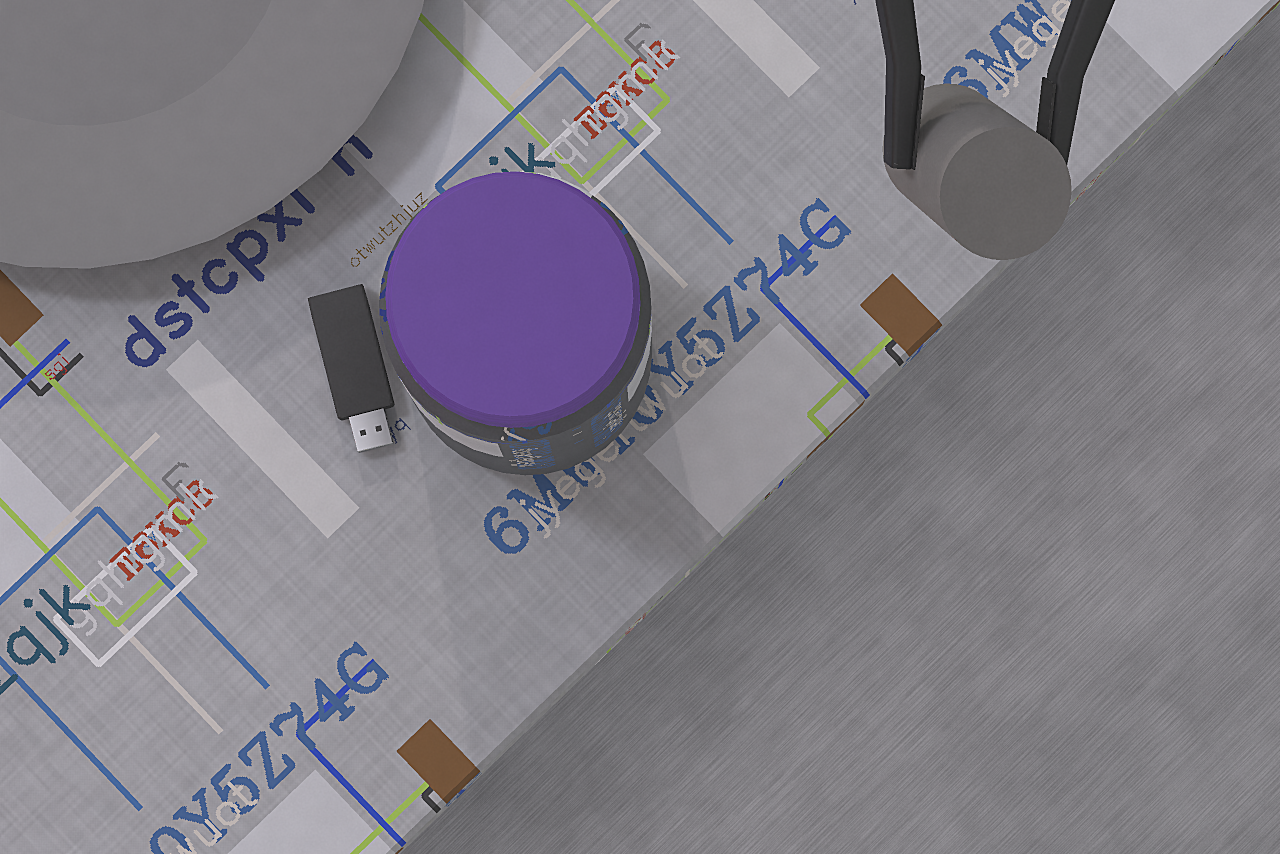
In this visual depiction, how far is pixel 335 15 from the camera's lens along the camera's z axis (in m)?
1.220

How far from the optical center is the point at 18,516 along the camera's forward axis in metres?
1.216

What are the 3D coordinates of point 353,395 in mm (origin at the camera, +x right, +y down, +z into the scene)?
(-93, -10, 1212)

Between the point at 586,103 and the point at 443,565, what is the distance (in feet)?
0.525

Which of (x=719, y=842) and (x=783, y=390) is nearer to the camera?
(x=783, y=390)

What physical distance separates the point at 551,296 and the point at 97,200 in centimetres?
20.0

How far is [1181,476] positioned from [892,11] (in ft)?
4.331

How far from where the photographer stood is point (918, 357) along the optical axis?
2.170m

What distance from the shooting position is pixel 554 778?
7.038 feet

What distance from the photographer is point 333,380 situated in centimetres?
121.2

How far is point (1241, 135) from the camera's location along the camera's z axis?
2.183 m

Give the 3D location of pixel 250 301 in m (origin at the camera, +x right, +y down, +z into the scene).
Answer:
(-0.128, -0.041, 1.223)

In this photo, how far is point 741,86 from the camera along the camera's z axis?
1.230 m

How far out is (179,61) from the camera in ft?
4.027

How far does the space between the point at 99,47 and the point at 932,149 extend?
0.436 meters

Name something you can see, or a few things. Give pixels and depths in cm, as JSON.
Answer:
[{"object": "cylinder", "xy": [985, 175], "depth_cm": 86.0}]

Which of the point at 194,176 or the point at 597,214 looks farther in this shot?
the point at 194,176

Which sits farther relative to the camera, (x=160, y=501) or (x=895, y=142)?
(x=160, y=501)
